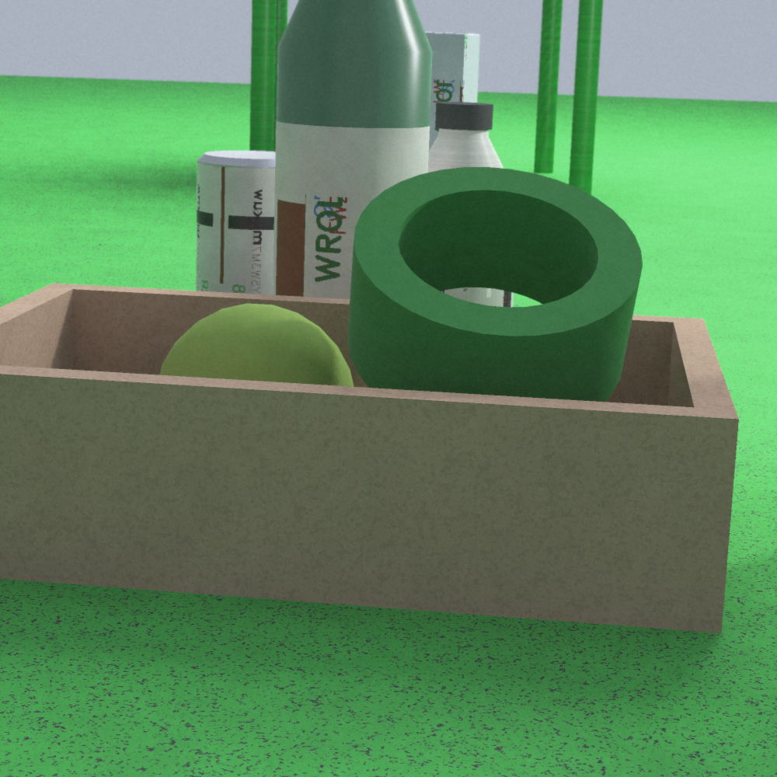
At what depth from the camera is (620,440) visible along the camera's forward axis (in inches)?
22.16

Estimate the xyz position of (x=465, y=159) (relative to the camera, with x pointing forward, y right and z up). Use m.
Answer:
(0.867, 0.040, 0.118)

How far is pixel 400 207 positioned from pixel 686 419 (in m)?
0.154

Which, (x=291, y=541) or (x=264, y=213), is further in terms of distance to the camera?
(x=264, y=213)

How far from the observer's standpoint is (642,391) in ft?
2.450

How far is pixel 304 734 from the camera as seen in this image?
0.479 metres

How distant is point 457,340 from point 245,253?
1.220 feet

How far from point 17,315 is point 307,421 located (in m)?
0.181

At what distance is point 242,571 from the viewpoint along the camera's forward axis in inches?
23.20

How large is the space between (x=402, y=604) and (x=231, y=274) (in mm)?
406

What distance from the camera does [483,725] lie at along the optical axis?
19.29 inches

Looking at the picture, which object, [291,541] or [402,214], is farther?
[402,214]

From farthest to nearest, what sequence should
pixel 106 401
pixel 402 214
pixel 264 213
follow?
pixel 264 213
pixel 402 214
pixel 106 401

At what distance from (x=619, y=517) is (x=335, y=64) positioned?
0.315 metres

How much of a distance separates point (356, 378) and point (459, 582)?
19.9 cm

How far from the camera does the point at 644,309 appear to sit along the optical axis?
4.048 ft

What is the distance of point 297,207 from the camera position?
32.04 inches

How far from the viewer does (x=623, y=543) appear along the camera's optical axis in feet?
1.870

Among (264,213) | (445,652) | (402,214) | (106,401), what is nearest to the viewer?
(445,652)

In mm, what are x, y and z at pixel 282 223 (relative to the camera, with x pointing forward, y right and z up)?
(825, -52, 81)

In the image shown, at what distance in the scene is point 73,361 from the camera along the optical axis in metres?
0.777

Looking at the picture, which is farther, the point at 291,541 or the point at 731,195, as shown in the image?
the point at 731,195

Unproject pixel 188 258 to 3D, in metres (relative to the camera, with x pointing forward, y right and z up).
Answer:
(1.411, -0.168, 0.109)
